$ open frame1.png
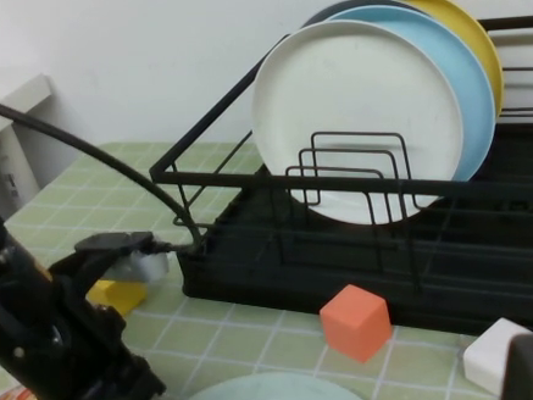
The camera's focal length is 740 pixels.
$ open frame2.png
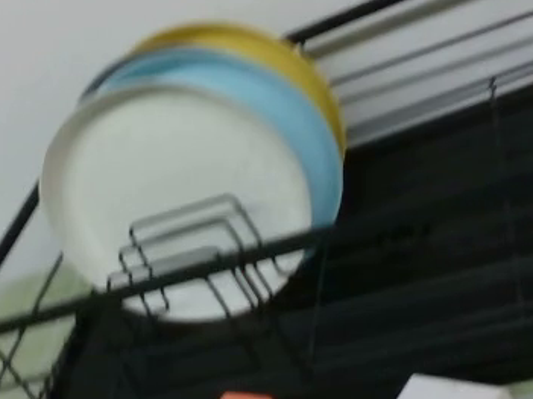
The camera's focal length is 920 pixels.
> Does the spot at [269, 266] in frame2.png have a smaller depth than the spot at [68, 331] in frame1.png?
no
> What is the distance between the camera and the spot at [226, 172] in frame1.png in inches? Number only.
32.6
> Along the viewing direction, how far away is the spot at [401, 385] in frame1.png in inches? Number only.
20.7
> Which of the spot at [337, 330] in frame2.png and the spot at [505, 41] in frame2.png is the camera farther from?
spot at [505, 41] in frame2.png
